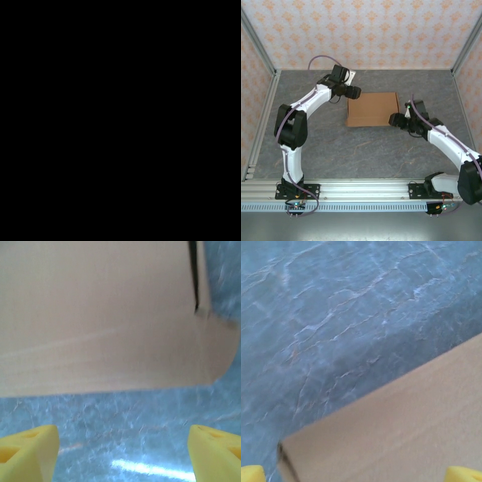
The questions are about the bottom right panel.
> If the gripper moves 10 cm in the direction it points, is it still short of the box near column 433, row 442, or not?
no
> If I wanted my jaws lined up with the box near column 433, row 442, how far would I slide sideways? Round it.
Should be 6 cm to the right.
